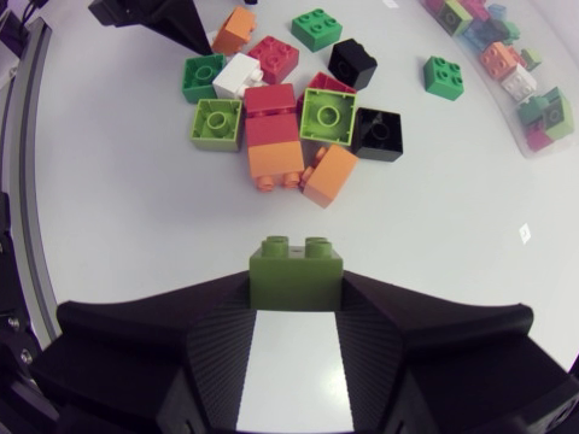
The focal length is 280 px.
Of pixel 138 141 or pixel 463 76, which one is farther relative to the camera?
pixel 463 76

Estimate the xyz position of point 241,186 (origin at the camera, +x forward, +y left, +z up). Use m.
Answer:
(0.187, 0.033, 0.021)

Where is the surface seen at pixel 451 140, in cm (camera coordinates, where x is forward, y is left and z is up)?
(19.9, -13.9, 6.4)

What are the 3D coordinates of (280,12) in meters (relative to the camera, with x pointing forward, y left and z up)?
(0.212, 0.011, 0.198)

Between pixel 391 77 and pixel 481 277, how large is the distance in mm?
189

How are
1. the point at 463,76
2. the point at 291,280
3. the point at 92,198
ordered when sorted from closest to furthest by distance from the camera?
the point at 291,280, the point at 92,198, the point at 463,76

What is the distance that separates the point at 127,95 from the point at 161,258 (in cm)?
14.7

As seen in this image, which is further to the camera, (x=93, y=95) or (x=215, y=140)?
(x=93, y=95)

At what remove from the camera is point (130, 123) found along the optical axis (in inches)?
7.54

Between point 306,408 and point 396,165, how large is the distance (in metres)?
0.195

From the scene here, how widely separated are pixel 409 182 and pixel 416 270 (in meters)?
0.066

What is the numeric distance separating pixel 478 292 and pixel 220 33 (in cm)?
29.6

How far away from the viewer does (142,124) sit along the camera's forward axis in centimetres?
19.2

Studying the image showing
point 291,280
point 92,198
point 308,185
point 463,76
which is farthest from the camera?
point 463,76

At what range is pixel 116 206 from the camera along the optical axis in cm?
18.2

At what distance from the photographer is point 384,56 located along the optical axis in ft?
0.683

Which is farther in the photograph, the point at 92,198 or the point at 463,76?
the point at 463,76

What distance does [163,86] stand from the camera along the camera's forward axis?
19.7 cm

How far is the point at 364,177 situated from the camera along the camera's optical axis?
0.628 ft

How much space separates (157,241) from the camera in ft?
0.591

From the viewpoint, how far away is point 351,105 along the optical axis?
158 millimetres

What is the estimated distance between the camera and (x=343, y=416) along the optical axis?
0.166 meters

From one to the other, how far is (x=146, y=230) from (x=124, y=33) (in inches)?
8.71
